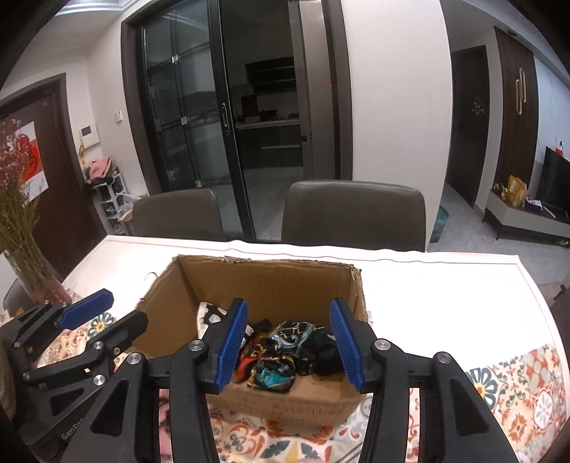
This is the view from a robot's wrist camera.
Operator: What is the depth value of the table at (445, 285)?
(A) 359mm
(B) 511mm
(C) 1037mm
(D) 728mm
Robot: (A)
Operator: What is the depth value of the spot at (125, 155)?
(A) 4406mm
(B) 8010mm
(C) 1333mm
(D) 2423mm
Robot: (C)
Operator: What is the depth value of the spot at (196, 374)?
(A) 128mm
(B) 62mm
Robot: (B)
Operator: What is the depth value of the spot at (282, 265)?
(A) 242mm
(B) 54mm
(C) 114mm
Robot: (A)
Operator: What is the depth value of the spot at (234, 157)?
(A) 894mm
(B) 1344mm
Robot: (B)
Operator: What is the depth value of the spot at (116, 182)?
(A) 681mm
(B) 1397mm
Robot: (B)
